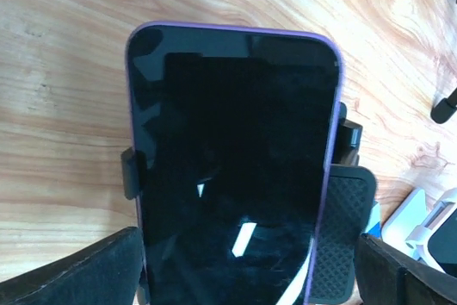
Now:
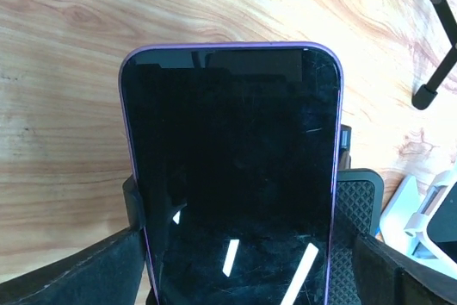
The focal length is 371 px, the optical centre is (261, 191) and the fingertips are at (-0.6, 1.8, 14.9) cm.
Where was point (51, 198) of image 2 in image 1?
[58, 155]
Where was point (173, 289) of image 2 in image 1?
[161, 260]
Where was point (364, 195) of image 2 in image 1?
[356, 192]
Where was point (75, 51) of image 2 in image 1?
[98, 16]
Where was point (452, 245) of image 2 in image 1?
[452, 265]
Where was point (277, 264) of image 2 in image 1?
[262, 249]
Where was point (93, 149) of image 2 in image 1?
[104, 114]
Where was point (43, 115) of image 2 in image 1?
[60, 74]
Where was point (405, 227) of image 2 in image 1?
[407, 239]
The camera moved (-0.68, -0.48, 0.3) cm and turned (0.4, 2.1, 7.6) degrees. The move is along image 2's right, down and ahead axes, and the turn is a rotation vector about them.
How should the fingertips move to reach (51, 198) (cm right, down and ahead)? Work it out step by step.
Match in image 1: (58, 155)
Lens distortion: small
With the camera's turn undone = (58, 155) rotated by (-0.4, -2.1, -7.6) degrees = (37, 186)
Shift in x = 37 - 51 = -14 px
Pixels from centre = 37 - 261 = -224 px
Depth = (focal length · move right - pixels from centre · move ahead) / shift = (371 · (-0.68) - (-224) · 0.3) / (-14) = (-252.28 - (-67.2)) / (-14) = -185.08 / (-14) = 13.2 cm
Right of the camera = (x - centre x) · depth / focal length = (51 - 261) · 13.2 / 371 = -7.5 cm
Down from the camera = (y - centre y) · depth / focal length = (198 - 191) · 13.2 / 371 = 0.2 cm
Offset = (right, down, depth) - fingertips = (-7.5, 0.2, 13.2) - (-0.6, 1.8, 14.9) = (-6.9, -1.6, -1.7) cm
Would the fingertips close on that exact spot? no
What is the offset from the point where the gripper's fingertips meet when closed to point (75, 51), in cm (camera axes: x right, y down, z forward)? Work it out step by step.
Match in image 1: (98, 16)
Lens distortion: small
With the camera's turn undone = (98, 16) rotated by (-0.4, -2.1, -7.6) degrees = (60, 40)
Shift in x = 60 - 75 = -15 px
Pixels from centre = 60 - 261 = -201 px
Depth = (focal length · move right - pixels from centre · move ahead) / shift = (371 · (-0.68) - (-201) · 0.3) / (-15) = (-252.28 - (-60.3)) / (-15) = -191.98 / (-15) = 12.8 cm
Right of the camera = (x - centre x) · depth / focal length = (75 - 261) · 12.8 / 371 = -6.4 cm
Down from the camera = (y - centre y) · depth / focal length = (51 - 191) · 12.8 / 371 = -4.8 cm
Offset = (right, down, depth) - fingertips = (-6.4, -4.8, 12.8) - (-0.6, 1.8, 14.9) = (-5.8, -6.6, -2.1) cm
Would the fingertips close on that exact spot? no
